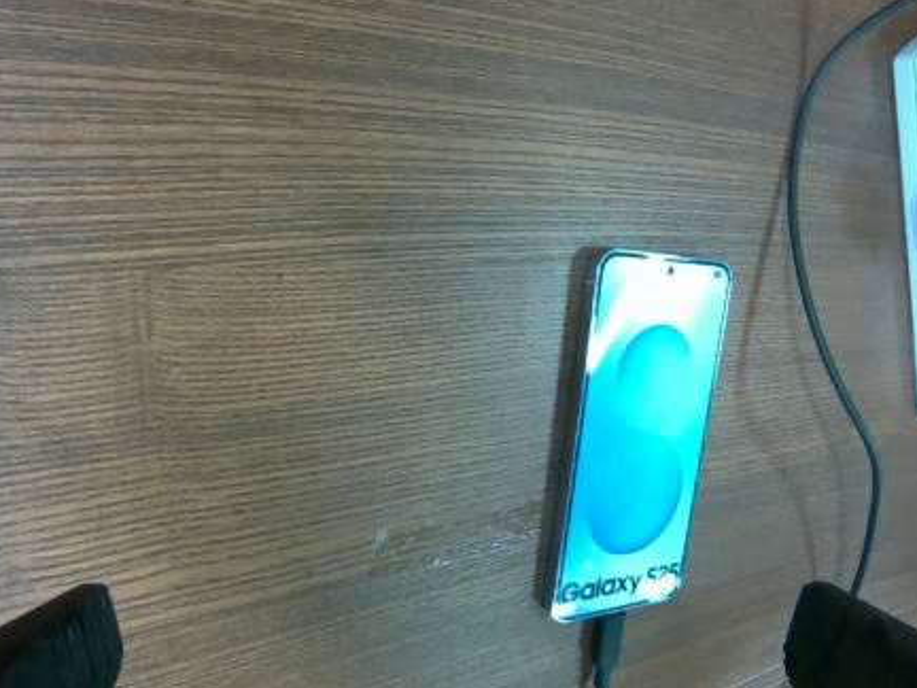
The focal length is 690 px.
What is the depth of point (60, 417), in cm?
17.7
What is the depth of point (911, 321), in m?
0.370
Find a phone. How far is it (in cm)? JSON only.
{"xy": [652, 340], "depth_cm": 26.4}
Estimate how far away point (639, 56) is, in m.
0.247
